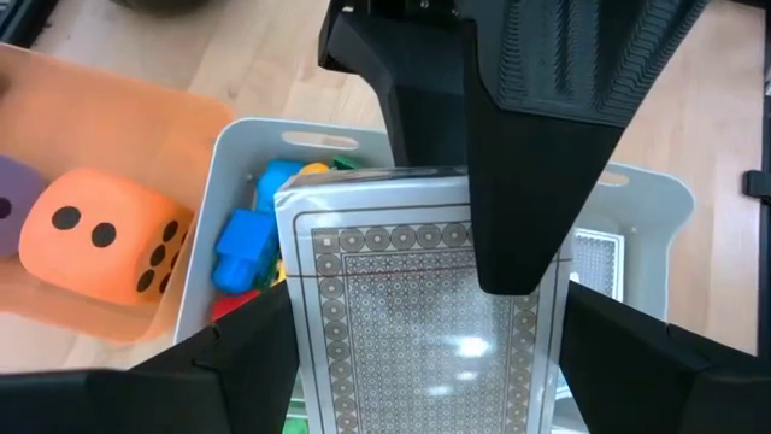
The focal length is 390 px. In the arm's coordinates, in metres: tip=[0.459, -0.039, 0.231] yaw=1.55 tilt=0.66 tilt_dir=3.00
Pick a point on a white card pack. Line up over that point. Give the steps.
White card pack: at (410, 315)
Going straight down, the gripper lands at: (424, 289)
Gap right in the picture ≈ -0.007 m
Gap up in the picture ≈ -0.008 m
Picture right, in the arm's axes = (cos(yaw), sin(yaw)) = (cos(1.55), sin(1.55)) = (0.021, 1.000)
Picture up, in the arm's axes = (-sin(yaw), cos(yaw)) = (-1.000, 0.021)
Move = gap right * picture right + gap up * picture up = -0.007 * (0.021, 1.000) + (-0.008) * (-1.000, 0.021) = (0.008, -0.007) m
New position = tip + move = (0.459, -0.039) + (0.008, -0.007) = (0.467, -0.046) m
Distance to move = sqrt(0.008^2 + (-0.007)^2) = 0.011 m
Lined up before moving (within 0.02 m)? 0.011 < 0.02, so yes
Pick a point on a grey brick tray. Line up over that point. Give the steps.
Grey brick tray: at (229, 169)
Going straight down, the gripper lands at: (424, 289)
Gap right in the picture ≈ -0.114 m
Gap up in the picture ≈ 0.110 m
Picture right, in the arm's axes = (cos(yaw), sin(yaw)) = (cos(1.55), sin(1.55)) = (0.021, 1.000)
Picture up, in the arm's axes = (-sin(yaw), cos(yaw)) = (-1.000, 0.021)
Move = gap right * picture right + gap up * picture up = -0.114 * (0.021, 1.000) + 0.110 * (-1.000, 0.021) = (-0.112, -0.112) m
New position = tip + move = (0.459, -0.039) + (-0.112, -0.112) = (0.347, -0.151) m
Distance to move = sqrt((-0.112)^2 + (-0.112)^2) = 0.158 m
Lined up before moving (within 0.02 m)? 0.158 >= 0.02, so no
